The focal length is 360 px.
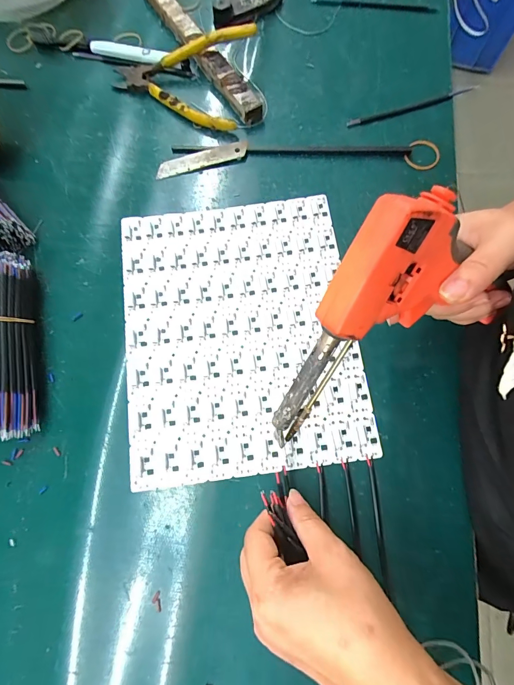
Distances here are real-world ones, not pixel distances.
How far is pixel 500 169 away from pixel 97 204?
193.8cm

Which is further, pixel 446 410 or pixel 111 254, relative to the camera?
pixel 111 254

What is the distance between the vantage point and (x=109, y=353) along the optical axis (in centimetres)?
31.1

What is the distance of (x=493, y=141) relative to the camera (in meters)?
1.584

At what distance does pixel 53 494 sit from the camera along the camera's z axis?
283mm

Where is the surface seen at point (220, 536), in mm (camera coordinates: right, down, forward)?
(-28, 147, 271)

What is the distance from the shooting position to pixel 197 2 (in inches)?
16.12

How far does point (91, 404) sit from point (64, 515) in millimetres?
87

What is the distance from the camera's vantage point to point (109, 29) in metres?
0.404

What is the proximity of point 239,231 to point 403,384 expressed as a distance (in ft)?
0.659

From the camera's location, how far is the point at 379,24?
15.80 inches

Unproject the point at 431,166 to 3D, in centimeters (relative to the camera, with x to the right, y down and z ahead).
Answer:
(17.3, -17.4, 35.3)

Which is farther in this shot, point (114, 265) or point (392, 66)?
point (392, 66)

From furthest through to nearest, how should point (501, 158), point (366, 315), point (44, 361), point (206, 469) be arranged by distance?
1. point (501, 158)
2. point (44, 361)
3. point (206, 469)
4. point (366, 315)

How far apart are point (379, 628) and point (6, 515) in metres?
0.278

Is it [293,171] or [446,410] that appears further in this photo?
[293,171]

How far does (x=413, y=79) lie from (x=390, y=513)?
16.98 inches

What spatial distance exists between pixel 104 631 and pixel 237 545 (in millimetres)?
109

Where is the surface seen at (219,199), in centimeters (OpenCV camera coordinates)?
(-3.7, -14.0, 34.9)

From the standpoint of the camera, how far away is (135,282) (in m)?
0.322

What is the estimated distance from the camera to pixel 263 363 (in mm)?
305

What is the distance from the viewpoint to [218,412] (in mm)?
294

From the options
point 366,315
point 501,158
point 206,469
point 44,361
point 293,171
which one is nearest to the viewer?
point 366,315
